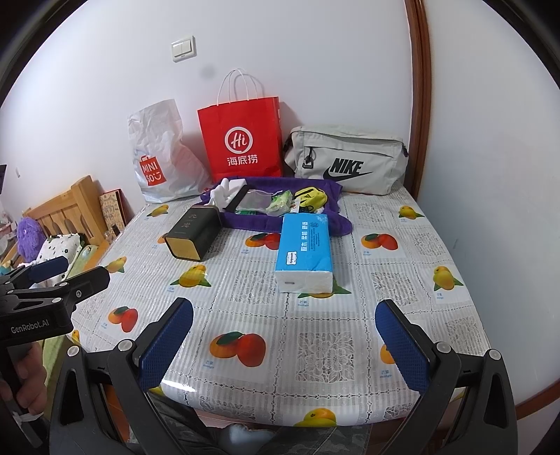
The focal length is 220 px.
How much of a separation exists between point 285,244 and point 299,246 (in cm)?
2.5

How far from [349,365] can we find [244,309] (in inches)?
7.12

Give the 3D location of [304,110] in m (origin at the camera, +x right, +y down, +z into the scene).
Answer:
(0.066, -0.421, 0.622)

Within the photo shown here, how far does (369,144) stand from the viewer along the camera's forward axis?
54.1 cm

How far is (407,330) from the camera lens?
0.253 feet

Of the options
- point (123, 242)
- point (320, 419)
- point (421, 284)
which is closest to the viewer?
point (320, 419)

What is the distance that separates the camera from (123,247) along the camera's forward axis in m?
0.473

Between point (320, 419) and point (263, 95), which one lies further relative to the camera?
point (263, 95)

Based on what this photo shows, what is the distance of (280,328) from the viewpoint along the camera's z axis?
0.299 meters

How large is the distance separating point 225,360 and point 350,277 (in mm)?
249

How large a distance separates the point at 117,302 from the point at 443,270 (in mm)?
671

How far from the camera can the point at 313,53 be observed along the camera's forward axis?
49.3 cm

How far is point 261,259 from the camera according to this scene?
418mm

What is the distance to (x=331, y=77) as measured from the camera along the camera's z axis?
1.776 feet

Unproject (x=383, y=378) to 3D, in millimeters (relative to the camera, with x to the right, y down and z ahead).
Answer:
(131, 186, 219)

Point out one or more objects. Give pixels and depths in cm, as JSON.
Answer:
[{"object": "fruit-print cloth", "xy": [350, 315], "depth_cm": 30.6}, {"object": "dark tin", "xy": [194, 232], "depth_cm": 39.9}, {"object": "red paper bag", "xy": [242, 139], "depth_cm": 57.5}, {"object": "yellow pouch", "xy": [310, 196], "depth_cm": 53.1}, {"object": "grey Nike bag", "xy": [346, 159], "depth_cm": 55.3}, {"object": "green packet", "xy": [280, 203], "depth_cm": 48.9}]

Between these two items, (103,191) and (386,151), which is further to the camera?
(103,191)

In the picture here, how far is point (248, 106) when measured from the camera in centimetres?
51.5
